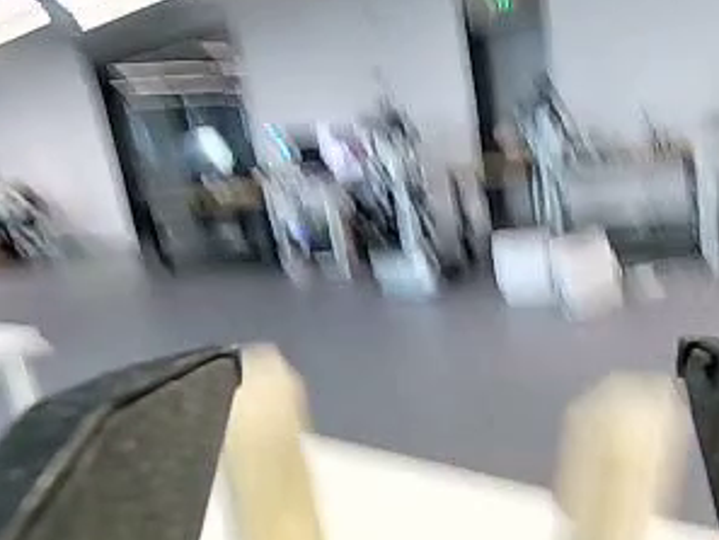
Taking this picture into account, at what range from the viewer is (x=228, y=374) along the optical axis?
0.102 m

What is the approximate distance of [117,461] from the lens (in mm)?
75

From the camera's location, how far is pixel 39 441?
73 mm

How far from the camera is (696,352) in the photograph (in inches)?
3.60

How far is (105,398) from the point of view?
0.078m
